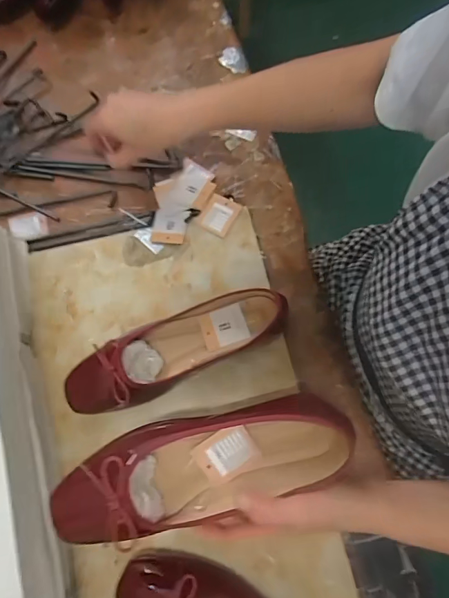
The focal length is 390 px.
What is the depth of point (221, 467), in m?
0.302
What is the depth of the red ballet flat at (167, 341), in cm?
44.3
